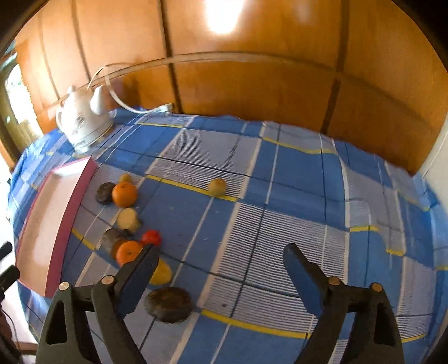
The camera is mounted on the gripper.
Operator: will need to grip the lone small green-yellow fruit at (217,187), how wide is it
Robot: 2.6 centimeters.
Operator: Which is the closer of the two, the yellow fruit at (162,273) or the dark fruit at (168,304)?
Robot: The dark fruit.
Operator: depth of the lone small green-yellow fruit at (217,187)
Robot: 24.3 centimeters.
